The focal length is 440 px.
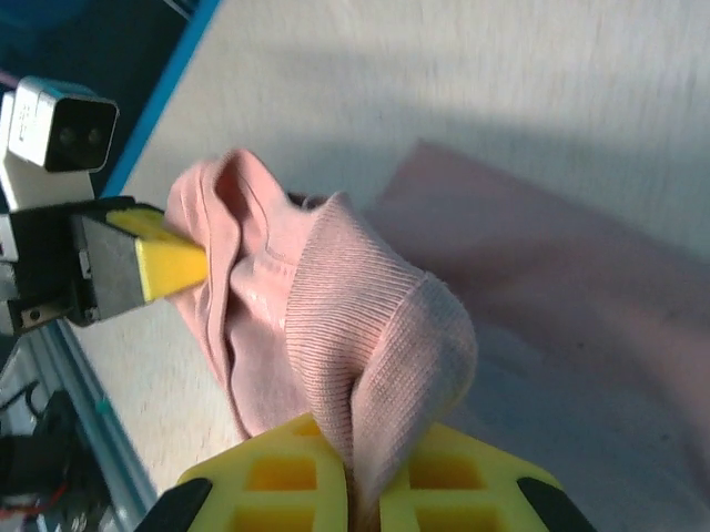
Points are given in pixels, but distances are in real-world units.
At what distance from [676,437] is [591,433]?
0.034 metres

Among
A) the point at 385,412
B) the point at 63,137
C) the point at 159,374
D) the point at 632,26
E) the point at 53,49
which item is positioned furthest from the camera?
the point at 53,49

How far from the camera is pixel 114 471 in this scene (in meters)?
0.434

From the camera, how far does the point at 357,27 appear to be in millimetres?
413

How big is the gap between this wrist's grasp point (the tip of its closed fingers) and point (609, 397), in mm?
172

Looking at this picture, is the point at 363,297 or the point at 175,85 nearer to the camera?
the point at 363,297

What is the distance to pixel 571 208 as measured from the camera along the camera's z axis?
248mm

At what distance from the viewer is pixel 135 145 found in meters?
0.670

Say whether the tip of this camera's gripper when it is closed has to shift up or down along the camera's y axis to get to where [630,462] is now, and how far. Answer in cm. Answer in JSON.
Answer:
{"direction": "down", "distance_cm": 5.4}

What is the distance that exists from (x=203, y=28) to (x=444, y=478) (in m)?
0.739

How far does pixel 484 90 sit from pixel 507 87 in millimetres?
17

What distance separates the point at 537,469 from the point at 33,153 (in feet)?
0.867

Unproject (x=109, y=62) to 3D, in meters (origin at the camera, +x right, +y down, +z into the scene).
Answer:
(-0.363, -0.305, 0.631)

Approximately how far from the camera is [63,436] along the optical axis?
19.17 inches

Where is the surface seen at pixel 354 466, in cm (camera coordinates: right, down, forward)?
(0.0, 3.1, 6.8)

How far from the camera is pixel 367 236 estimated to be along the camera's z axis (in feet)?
0.265

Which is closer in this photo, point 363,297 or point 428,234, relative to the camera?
point 363,297

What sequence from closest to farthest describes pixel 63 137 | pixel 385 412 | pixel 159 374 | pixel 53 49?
pixel 385 412
pixel 63 137
pixel 159 374
pixel 53 49

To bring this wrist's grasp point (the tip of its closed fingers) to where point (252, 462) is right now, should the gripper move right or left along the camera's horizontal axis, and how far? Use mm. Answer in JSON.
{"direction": "left", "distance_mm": 18}

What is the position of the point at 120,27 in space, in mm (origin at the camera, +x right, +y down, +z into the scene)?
(-343, -353, 623)

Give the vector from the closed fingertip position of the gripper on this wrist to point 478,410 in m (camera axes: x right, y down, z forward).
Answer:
(0.067, 0.045, 0.151)

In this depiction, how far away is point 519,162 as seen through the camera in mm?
275

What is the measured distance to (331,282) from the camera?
7.8 cm

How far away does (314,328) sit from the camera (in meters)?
0.075

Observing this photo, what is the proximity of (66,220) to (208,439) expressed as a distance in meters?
0.219

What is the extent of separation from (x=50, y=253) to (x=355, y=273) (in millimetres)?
223

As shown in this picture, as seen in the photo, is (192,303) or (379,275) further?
(192,303)
